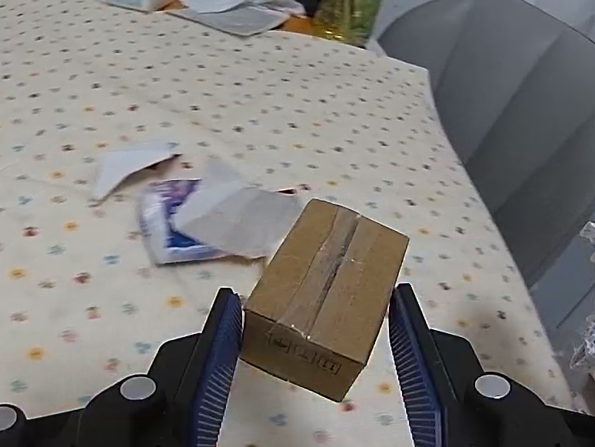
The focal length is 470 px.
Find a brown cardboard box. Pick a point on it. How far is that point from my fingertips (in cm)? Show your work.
Where the fingertips would meet: pixel (310, 303), depth: about 13.1 cm
Brown cardboard box: pixel (314, 311), depth: about 11.1 cm
Forward = object depth - fingertip depth = 11.1 - 13.1 = -2.0 cm
Right of the fingertips: about 0.1 cm
Down from the fingertips: about -0.3 cm
Distance = sqrt(forward^2 + right^2 + down^2) = sqrt((-2.0)^2 + 0.1^2 + (-0.3)^2) = 2.0 cm
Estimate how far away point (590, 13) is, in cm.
107.5
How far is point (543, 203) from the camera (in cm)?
62.1
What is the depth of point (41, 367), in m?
0.179
